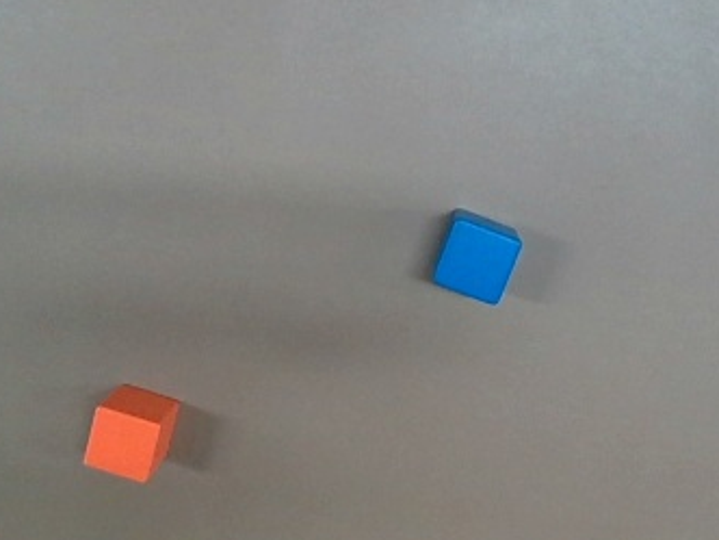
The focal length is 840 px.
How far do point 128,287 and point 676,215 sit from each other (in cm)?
42.0

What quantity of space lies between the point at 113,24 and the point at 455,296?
0.32m

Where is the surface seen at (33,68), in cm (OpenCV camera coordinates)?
(-23.8, -14.8, 63.3)

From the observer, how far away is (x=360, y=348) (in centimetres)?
65.4

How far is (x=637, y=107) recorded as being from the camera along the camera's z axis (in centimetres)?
59.2

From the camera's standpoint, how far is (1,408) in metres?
0.70

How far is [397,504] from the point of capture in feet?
2.23

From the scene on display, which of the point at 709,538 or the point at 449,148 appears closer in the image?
the point at 449,148

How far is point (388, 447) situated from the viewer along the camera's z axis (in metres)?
0.67

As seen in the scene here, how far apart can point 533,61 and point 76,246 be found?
371 mm

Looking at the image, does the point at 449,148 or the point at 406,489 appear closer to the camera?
the point at 449,148

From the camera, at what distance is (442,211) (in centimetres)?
62.4

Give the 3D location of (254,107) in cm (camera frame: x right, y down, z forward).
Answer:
(-7.6, -11.9, 62.2)

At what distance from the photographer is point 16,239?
0.66 metres

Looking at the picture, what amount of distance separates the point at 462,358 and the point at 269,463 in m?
0.18

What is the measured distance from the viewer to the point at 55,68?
631 mm

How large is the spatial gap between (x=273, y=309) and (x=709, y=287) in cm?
33.2

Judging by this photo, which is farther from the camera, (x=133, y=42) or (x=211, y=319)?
(x=211, y=319)

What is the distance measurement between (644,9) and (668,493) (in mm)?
373

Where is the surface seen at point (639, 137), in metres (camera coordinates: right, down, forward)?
(0.205, -0.097, 0.596)

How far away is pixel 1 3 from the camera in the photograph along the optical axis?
62.5 cm
